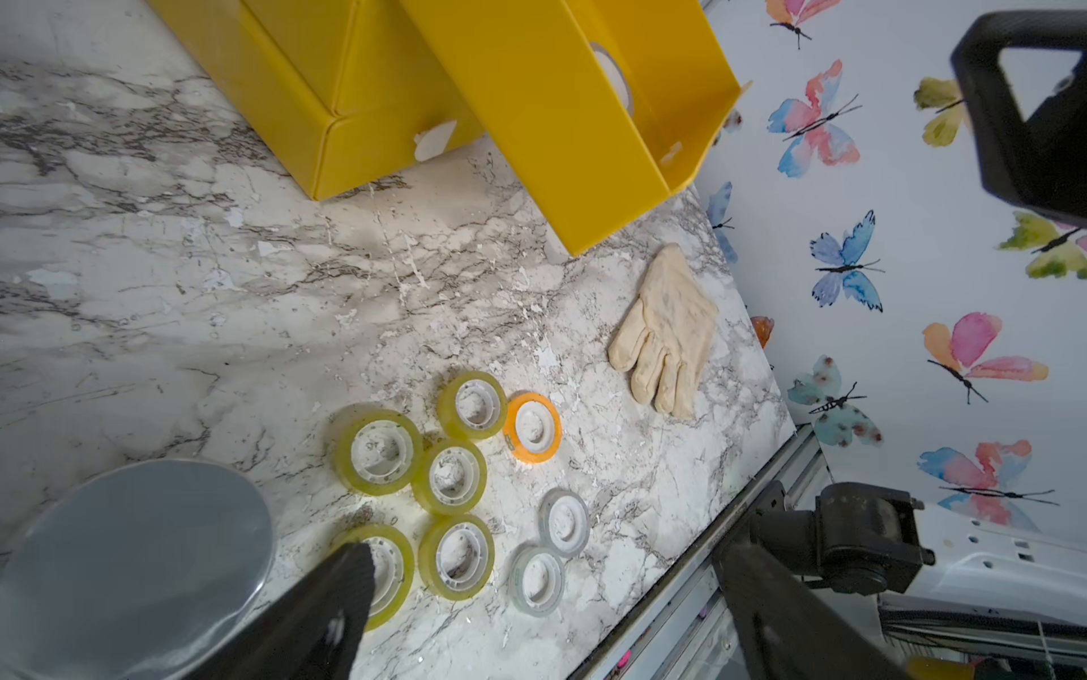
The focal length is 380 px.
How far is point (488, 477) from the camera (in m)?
0.28
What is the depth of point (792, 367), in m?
0.69
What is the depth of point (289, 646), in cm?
6.6
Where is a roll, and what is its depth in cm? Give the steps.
Position in the image: (450, 477)
Endpoints: (421, 463), (483, 493)
Span in pixels = √((483 − 421)² + (493 − 463)²) = 69 px
Physical span ≈ 4.5 cm
Depth = focal length × physical span / span in pixels = 380 × 4.5 / 69 = 24.8 cm
